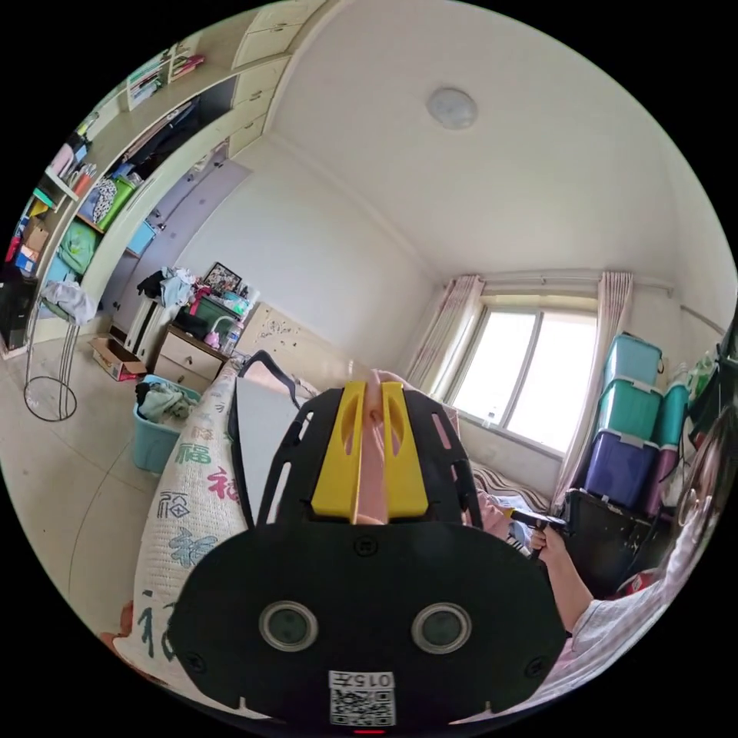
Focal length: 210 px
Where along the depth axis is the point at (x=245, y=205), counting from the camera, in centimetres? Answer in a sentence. From where the picture was taken, the point at (x=245, y=205) is about 175.8 centimetres away.
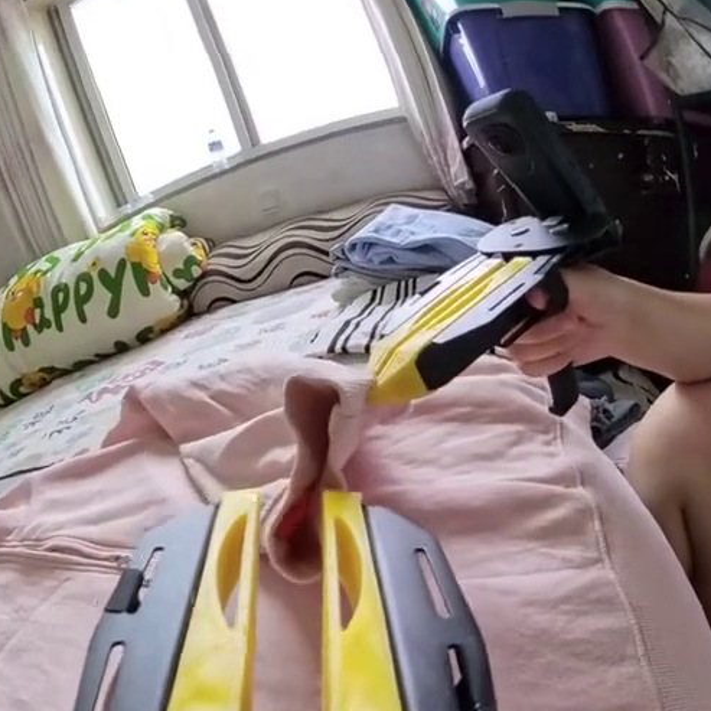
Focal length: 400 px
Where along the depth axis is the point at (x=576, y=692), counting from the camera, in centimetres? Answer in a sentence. From where the picture was taken, the point at (x=576, y=692) is about 13.4 centimetres away.
